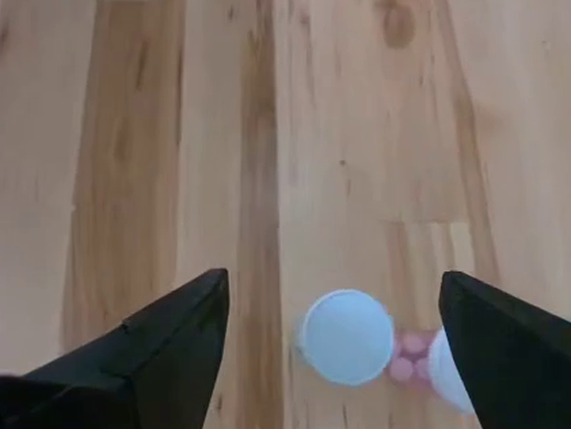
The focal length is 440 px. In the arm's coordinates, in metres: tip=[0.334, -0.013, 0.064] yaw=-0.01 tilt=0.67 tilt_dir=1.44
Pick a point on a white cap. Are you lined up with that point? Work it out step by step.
White cap: pixel (345, 341)
Spot straight below the gripper: (333, 300)
Error right in the image ~ 0.003 m
Error up in the image ~ -0.011 m
Image right, in the arm's axes = (cos(yaw), sin(yaw)) = (cos(-0.01), sin(-0.01)) = (1.000, -0.010)
Image up, in the arm's axes = (-sin(yaw), cos(yaw)) = (0.010, 1.000)
Move = error right * image right + error up * image up = 0.003 * (1.000, -0.010) + (-0.011) * (0.010, 1.000) = (0.003, -0.011) m
Target = tip + move = (0.334, -0.013) + (0.003, -0.011) = (0.337, -0.024) m
Length of the move = sqrt(0.003**2 + (-0.011)**2) = 0.011 m
Lined up (within 0.02 m)? 0.011 < 0.02, so yes
